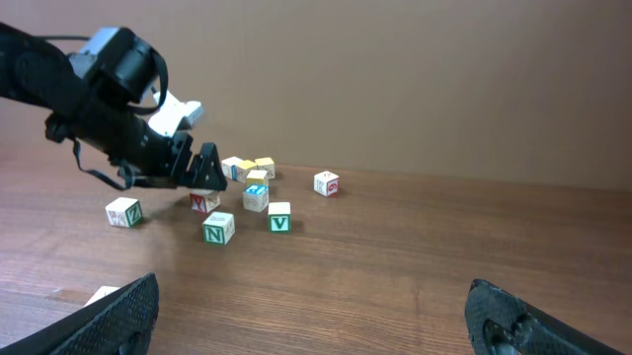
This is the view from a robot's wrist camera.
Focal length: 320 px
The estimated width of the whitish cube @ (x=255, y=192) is 4 cm.
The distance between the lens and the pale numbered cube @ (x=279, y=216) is 43 cm.
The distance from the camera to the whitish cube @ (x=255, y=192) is 48 cm.
